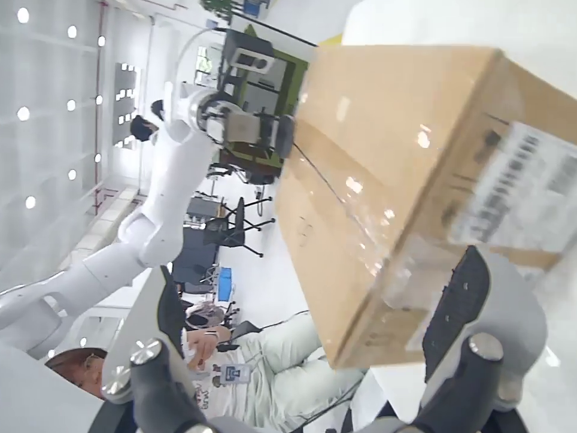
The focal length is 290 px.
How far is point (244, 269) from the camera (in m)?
4.05
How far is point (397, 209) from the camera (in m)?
0.18
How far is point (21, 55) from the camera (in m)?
3.78
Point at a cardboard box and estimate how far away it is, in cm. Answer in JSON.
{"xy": [424, 151], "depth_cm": 15.8}
